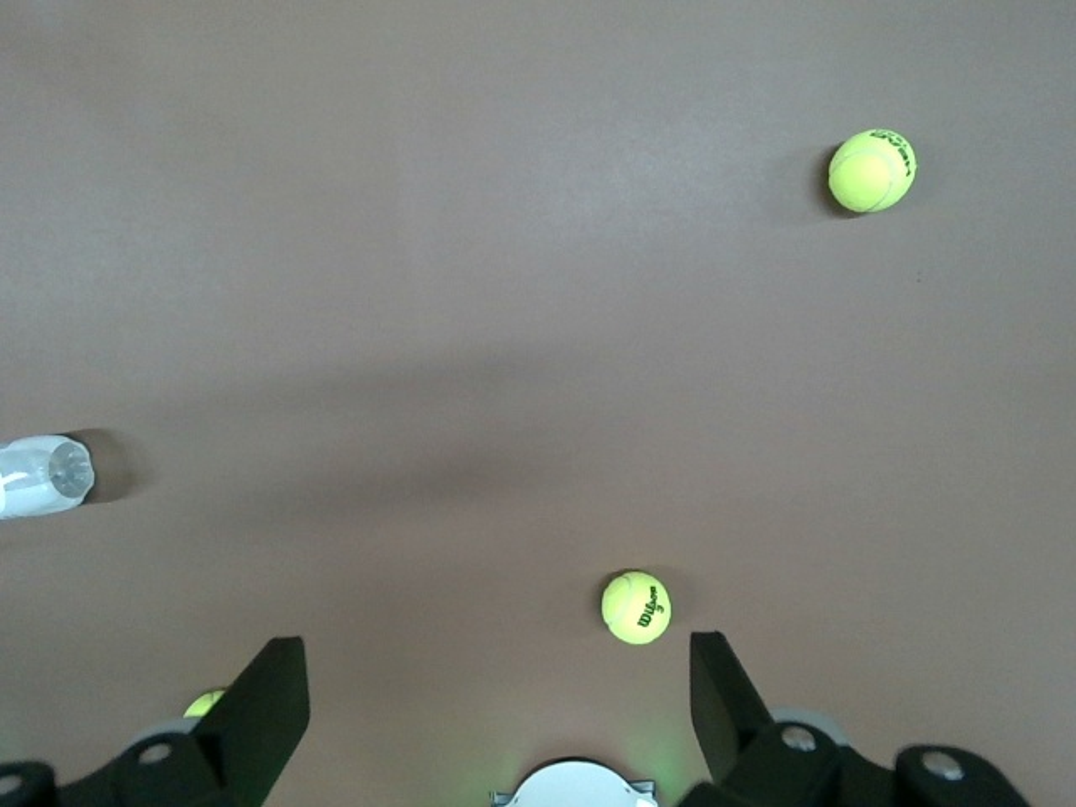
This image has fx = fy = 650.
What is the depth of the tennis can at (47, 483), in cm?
61.6
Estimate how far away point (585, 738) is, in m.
0.728
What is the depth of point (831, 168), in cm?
55.9
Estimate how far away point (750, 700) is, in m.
0.117
